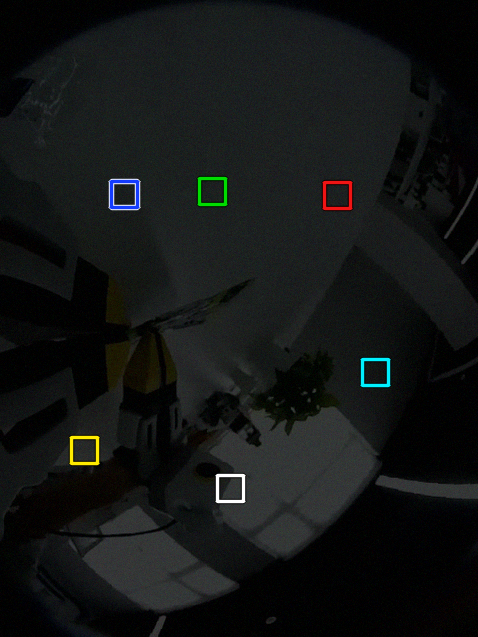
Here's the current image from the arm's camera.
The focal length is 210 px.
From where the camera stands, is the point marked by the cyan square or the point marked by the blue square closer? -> The point marked by the blue square
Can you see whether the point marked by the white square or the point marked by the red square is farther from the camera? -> The point marked by the white square
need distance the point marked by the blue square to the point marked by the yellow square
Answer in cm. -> 42.3 centimetres
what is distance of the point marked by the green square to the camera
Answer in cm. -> 14.9 centimetres
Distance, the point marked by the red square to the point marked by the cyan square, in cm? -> 253.6 centimetres
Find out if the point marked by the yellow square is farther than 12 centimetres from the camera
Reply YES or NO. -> YES
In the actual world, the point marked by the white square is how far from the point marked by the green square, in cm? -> 235.3 centimetres
